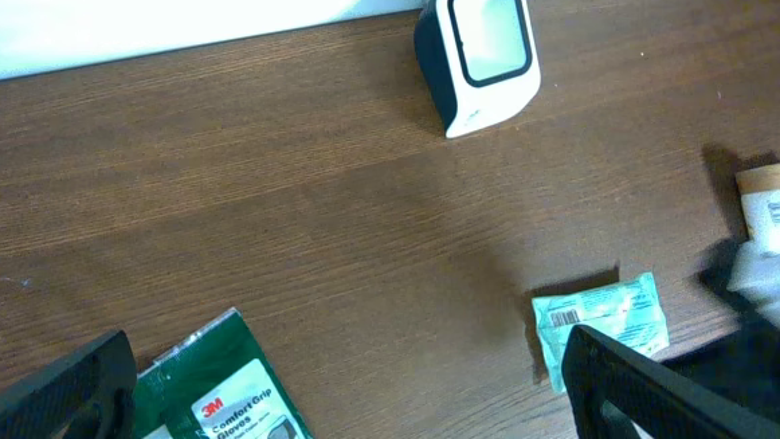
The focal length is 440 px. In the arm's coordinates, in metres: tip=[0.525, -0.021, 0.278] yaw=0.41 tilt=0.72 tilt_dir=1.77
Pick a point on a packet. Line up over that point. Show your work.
Packet: at (616, 306)
Going straight down, the gripper lands at: (287, 316)
Error right in the image ≈ 0.300 m
Error up in the image ≈ 0.011 m
Image right, in the arm's axes = (cos(yaw), sin(yaw)) = (cos(0.41), sin(0.41)) = (0.917, 0.399)
Image up, in the arm's axes = (-sin(yaw), cos(yaw)) = (-0.399, 0.917)
Move = error right × image right + error up × image up = 0.300 × (0.917, 0.399) + 0.011 × (-0.399, 0.917) = (0.271, 0.130) m
New position = tip + move = (0.525, -0.021) + (0.271, 0.130) = (0.796, 0.109) m
Distance to move = √(0.271² + 0.130²) = 0.301 m
Already lined up (within 0.02 m)? 0.301 ≥ 0.02, so no
